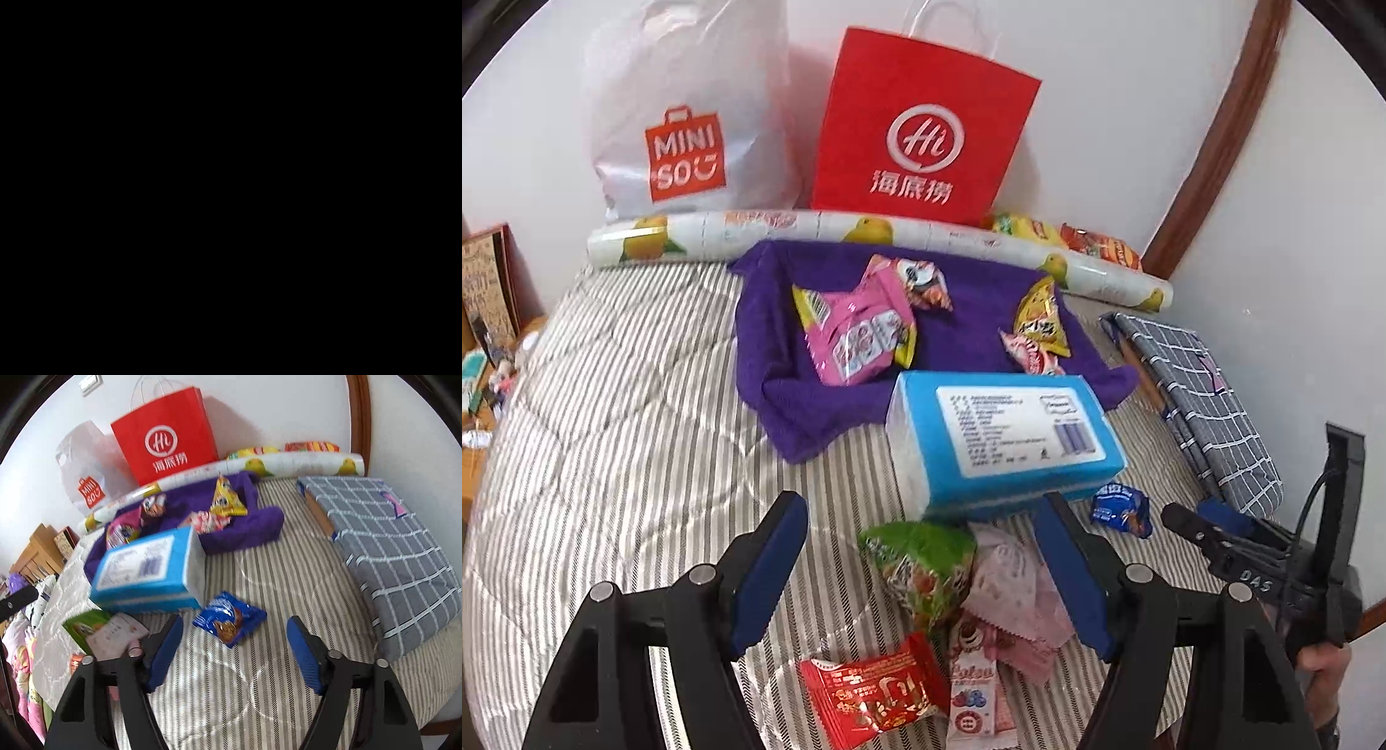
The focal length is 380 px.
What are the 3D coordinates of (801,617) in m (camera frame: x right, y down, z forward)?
(-0.067, 0.132, 0.170)

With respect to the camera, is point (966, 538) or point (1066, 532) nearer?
point (1066, 532)

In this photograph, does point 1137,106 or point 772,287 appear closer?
point 772,287

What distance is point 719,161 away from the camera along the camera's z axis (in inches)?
11.83

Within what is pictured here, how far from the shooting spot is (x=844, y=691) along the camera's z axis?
134 mm

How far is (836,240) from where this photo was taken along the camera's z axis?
37.7 cm

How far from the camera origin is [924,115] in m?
0.342

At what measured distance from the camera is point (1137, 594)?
61 millimetres

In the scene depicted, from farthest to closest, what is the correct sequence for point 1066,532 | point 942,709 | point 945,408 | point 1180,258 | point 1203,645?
point 1180,258
point 945,408
point 942,709
point 1066,532
point 1203,645

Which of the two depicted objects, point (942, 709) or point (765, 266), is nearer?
point (942, 709)

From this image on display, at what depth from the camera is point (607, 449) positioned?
0.195m

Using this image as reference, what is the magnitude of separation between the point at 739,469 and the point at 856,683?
0.494 ft

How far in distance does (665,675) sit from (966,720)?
0.160 metres

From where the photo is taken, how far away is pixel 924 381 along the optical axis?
23.9cm

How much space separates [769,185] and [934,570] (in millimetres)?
401

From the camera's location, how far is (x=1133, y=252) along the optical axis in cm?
62.5

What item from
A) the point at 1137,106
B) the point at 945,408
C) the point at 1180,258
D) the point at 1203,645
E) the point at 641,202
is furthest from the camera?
the point at 1180,258

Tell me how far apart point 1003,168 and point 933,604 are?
452 mm

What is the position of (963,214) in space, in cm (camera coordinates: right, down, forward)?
(5.1, -20.4, 45.0)

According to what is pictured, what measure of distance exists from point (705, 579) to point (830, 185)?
1.384 feet

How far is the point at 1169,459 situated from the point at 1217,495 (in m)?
0.073

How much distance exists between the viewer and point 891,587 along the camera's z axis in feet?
0.580

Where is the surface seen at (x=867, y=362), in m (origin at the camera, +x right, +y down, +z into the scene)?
(-0.041, -0.009, 0.272)
